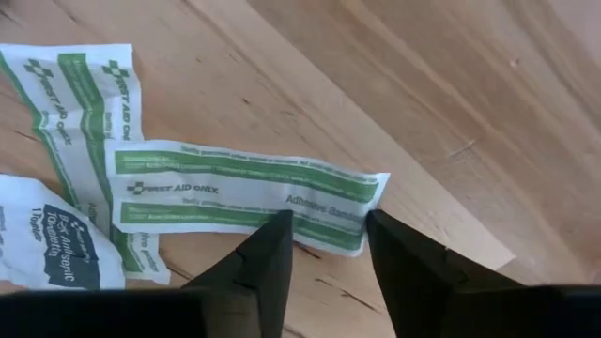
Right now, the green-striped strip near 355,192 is 15 mm from the gripper tips.
